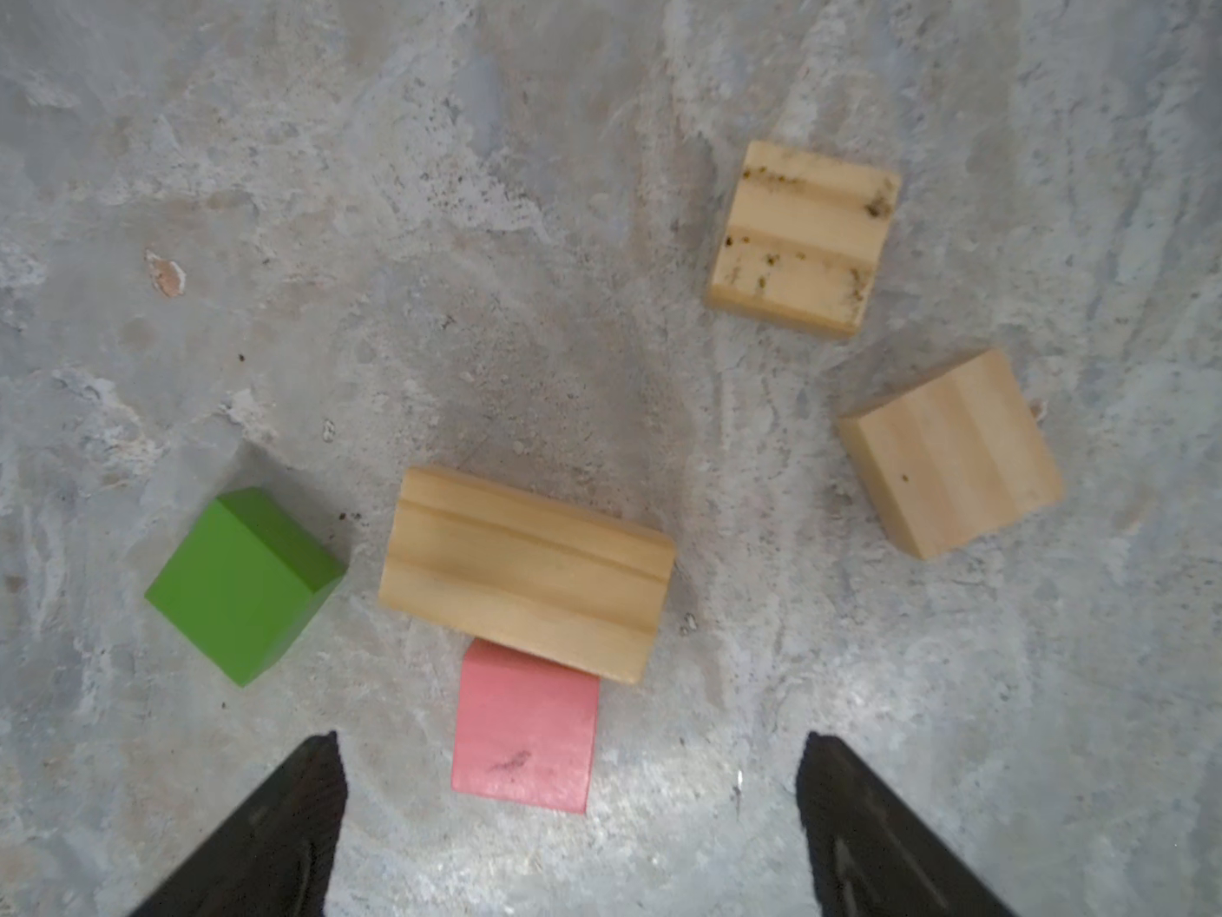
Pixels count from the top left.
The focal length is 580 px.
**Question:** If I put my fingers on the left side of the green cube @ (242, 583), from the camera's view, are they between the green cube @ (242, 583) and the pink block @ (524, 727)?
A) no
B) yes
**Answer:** A

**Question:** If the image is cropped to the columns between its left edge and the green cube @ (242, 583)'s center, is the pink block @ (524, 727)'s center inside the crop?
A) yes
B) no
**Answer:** B

